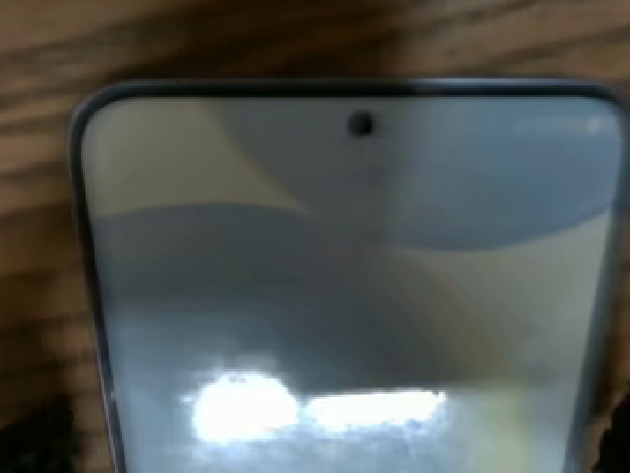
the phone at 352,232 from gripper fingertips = 0.035 m
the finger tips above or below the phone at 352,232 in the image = below
